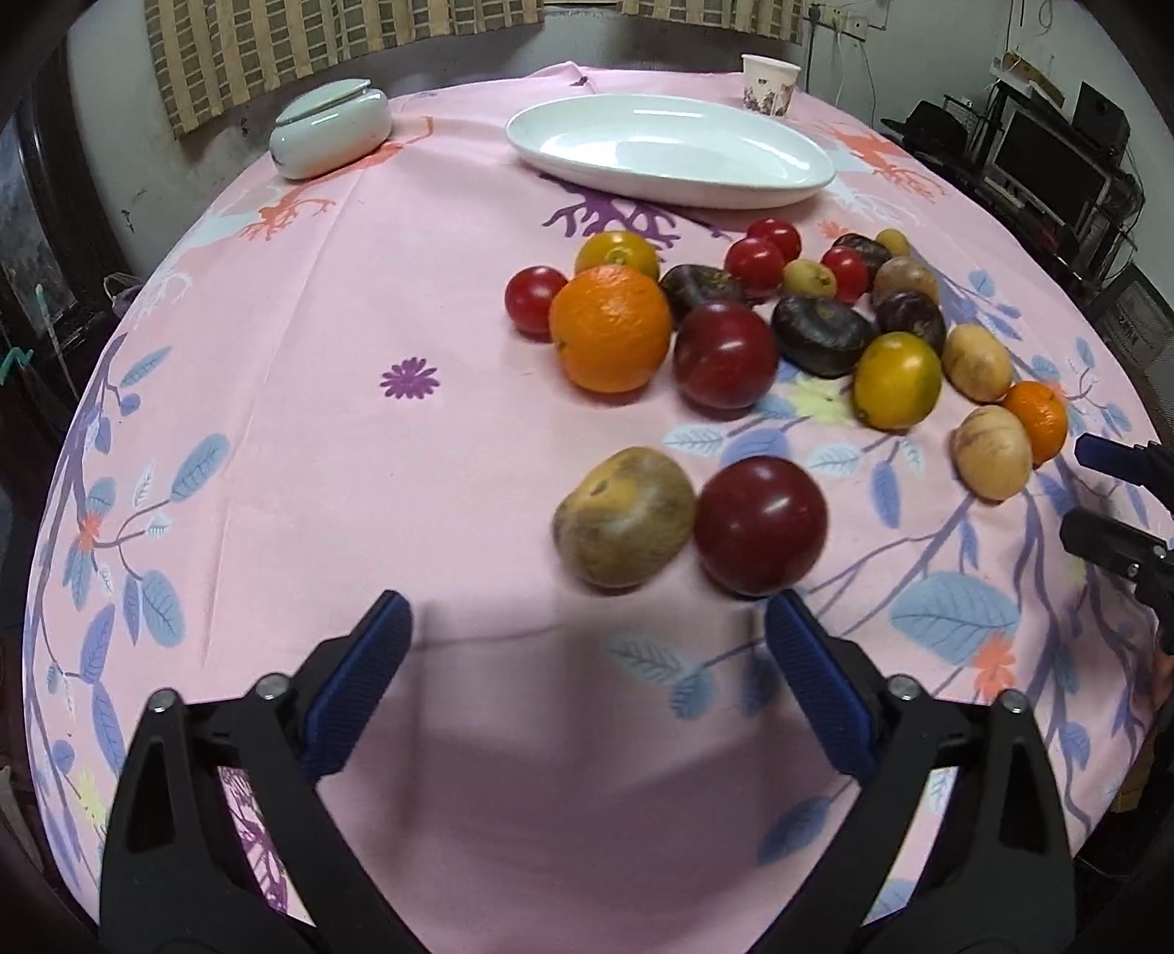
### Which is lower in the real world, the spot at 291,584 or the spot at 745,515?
the spot at 291,584

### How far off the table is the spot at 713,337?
2.8 cm

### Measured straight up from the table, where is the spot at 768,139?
1.8 cm

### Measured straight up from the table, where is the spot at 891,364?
2.8 cm

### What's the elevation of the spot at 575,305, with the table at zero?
3.3 cm

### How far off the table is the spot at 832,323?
1.7 cm

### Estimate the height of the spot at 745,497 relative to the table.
3.1 cm

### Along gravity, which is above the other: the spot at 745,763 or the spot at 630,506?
the spot at 630,506

